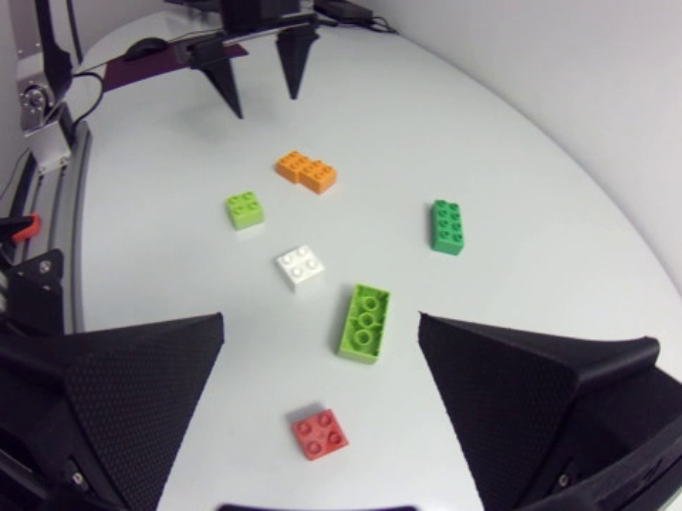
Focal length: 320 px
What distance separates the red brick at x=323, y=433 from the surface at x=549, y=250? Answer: 36.2 cm
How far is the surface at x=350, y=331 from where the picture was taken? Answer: 26.1 cm
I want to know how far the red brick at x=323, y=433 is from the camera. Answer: 20.6 cm
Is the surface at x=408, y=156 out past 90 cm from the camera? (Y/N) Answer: N
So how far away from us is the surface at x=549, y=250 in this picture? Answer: 37.3 cm
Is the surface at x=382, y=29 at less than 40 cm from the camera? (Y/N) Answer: N
